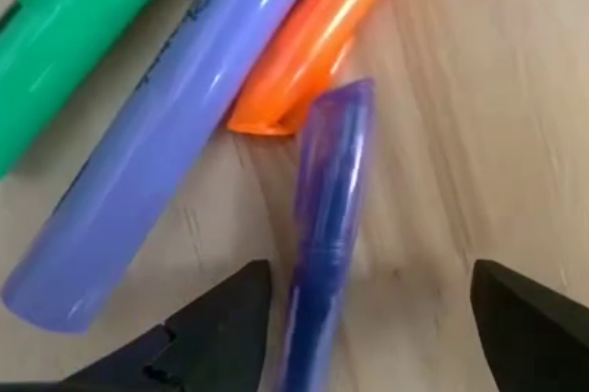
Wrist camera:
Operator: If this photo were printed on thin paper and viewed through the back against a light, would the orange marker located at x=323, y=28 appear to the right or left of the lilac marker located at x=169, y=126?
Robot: left
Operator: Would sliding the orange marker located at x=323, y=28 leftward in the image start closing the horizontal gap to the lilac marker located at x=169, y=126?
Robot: yes
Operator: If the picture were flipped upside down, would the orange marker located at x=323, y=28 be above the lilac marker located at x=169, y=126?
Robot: no
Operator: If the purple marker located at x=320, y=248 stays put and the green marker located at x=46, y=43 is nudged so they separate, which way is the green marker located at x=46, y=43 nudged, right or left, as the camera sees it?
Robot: left
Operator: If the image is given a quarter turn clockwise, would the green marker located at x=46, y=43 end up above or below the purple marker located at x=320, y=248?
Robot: above
